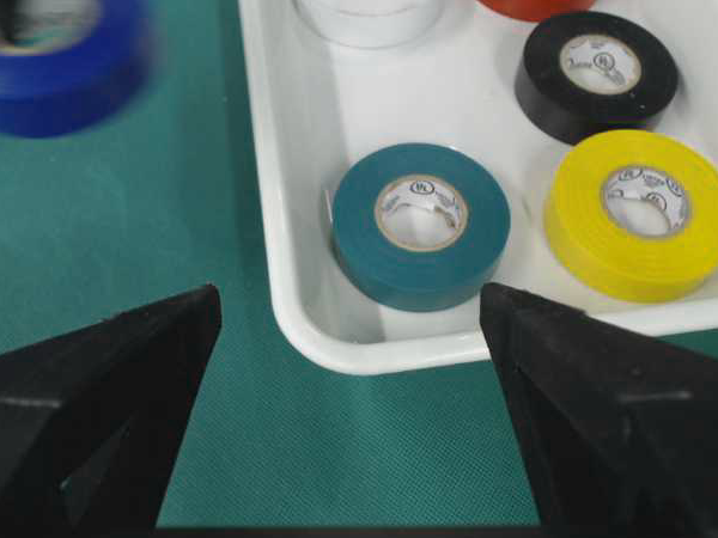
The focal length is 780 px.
<question>The teal roll closer than 200 mm to the lens?</question>
<answer>No.</answer>
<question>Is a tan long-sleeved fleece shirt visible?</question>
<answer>No.</answer>
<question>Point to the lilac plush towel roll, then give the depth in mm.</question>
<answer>No lilac plush towel roll in view.</answer>
